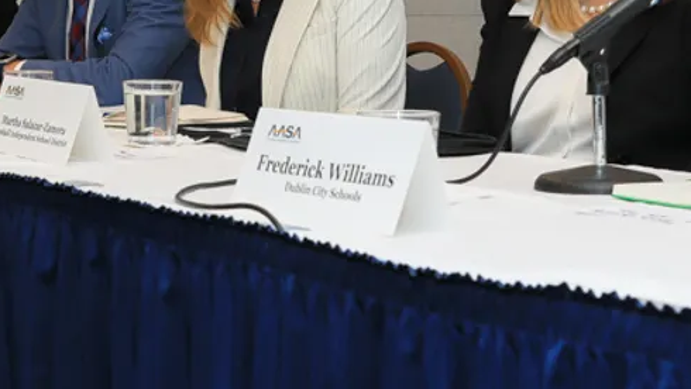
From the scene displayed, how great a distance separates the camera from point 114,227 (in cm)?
149

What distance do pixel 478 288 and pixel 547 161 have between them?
89cm

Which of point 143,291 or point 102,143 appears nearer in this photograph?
point 143,291

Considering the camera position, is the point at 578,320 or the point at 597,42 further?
the point at 597,42

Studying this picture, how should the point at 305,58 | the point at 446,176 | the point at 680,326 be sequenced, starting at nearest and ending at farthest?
the point at 680,326
the point at 446,176
the point at 305,58

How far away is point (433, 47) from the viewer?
343cm

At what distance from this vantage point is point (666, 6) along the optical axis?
2458mm

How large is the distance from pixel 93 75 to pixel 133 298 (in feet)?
5.62

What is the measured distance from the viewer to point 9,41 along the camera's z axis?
141 inches

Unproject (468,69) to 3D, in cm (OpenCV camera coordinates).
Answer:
(36, -37, 434)

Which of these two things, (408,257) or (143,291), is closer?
(408,257)

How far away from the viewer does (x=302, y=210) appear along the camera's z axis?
1.33 metres

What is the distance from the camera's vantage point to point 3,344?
5.46 ft

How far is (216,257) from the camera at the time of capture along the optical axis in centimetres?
135

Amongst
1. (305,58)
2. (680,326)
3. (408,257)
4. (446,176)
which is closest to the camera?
(680,326)

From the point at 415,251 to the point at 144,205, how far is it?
365 mm

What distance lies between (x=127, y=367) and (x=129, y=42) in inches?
72.6

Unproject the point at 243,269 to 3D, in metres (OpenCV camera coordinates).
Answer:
(-0.09, 0.07, 1.31)

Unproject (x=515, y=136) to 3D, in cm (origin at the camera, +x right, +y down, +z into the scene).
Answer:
(28, -10, 244)

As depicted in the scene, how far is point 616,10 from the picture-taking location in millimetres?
1449

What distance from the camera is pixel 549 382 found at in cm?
102

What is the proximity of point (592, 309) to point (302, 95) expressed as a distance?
6.43ft

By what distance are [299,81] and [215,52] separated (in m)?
0.28
